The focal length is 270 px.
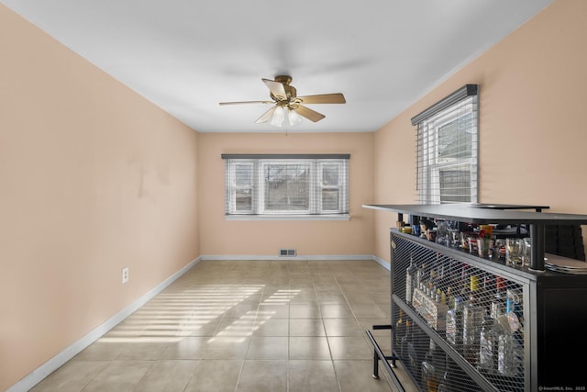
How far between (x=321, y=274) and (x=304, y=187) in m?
1.63

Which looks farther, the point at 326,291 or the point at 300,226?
the point at 300,226

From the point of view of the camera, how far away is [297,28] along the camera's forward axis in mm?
1883

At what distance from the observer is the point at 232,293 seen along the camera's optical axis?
3406 millimetres

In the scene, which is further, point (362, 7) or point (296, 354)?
point (296, 354)

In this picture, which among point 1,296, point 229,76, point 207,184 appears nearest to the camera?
point 1,296

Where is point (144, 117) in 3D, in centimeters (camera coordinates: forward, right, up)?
(318, -175, 92)

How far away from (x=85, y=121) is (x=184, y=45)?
106 cm

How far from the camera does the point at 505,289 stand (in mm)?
1037

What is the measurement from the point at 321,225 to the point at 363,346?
112 inches

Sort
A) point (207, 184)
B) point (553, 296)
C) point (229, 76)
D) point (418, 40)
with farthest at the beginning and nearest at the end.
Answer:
1. point (207, 184)
2. point (229, 76)
3. point (418, 40)
4. point (553, 296)

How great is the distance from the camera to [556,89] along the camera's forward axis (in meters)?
1.59

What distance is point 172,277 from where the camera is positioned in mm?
3848

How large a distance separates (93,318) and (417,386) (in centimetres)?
256

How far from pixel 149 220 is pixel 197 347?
67.8 inches

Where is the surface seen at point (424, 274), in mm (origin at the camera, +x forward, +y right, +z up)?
(1586, 767, -458)

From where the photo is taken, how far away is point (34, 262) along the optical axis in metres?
1.79

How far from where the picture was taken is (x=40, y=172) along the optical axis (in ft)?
6.03

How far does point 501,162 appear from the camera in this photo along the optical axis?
2020 millimetres

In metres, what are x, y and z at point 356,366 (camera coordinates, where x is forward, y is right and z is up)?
(1.99, 0.46, -1.25)

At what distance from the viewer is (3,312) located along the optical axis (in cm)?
159

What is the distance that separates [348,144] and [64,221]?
419 centimetres

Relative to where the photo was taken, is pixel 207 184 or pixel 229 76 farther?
pixel 207 184
